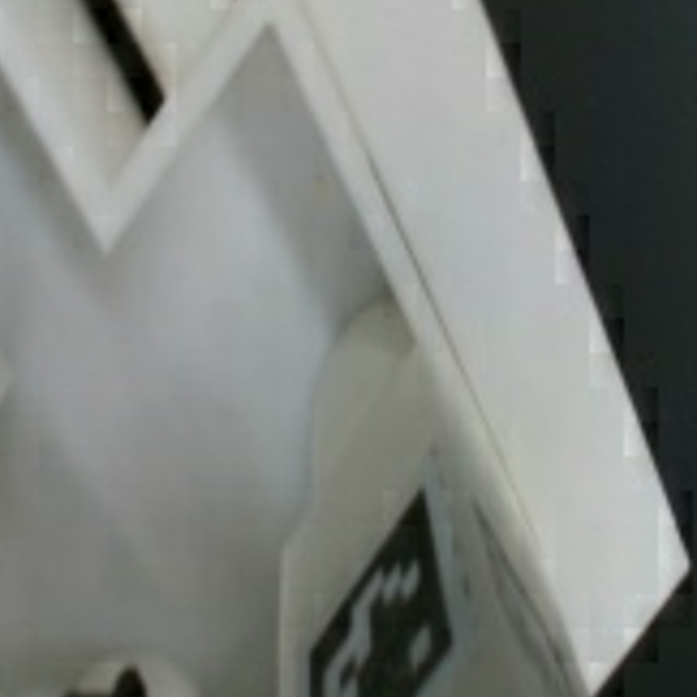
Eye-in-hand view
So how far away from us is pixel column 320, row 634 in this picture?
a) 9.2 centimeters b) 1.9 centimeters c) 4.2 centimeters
a) 9.2 centimeters
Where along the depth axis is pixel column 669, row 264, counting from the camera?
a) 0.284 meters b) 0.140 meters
b) 0.140 meters
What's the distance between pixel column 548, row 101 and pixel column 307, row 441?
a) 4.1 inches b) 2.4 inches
b) 2.4 inches
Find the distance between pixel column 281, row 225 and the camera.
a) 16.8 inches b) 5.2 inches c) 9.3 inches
b) 5.2 inches
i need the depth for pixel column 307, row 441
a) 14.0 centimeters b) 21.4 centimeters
a) 14.0 centimeters
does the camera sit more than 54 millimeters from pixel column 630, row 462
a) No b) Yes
b) Yes
